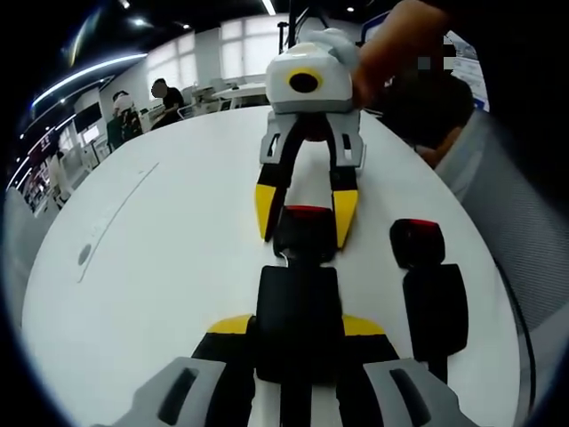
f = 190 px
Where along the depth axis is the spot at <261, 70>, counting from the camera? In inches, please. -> 115.0
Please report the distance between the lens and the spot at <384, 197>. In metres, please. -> 0.217
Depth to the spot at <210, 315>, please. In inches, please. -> 4.9
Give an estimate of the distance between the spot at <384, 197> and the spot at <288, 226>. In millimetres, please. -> 142
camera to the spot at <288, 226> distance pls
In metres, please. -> 0.149
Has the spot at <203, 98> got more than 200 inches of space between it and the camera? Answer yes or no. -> No.
